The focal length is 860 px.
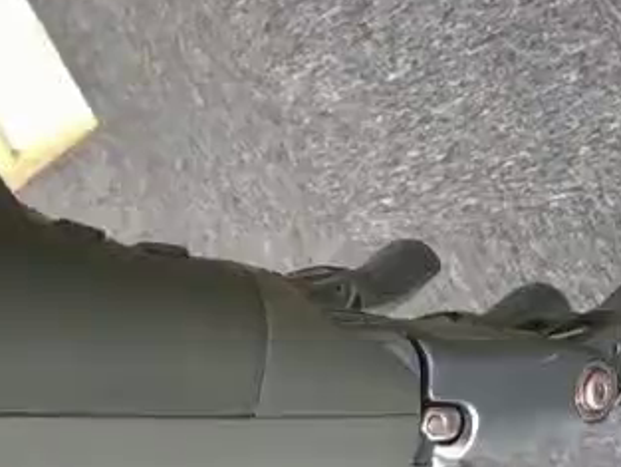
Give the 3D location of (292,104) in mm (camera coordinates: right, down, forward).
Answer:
(-19, -163, 1108)

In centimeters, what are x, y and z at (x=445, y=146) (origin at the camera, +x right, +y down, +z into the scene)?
(14.9, -9.6, 94.4)

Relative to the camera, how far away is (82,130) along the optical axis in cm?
155.2

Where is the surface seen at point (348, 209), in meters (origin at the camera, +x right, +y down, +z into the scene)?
(0.052, -0.031, 1.125)

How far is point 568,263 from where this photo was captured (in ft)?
2.941

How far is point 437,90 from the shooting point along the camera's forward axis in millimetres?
911

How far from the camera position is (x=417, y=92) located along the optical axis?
936 millimetres

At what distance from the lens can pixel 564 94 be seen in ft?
2.596

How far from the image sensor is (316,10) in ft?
3.248

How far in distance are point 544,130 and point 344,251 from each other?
1.357 ft

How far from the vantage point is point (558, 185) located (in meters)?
0.853

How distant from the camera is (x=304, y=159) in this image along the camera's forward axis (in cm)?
114.5

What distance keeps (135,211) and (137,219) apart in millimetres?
16

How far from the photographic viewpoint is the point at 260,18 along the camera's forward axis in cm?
107.0
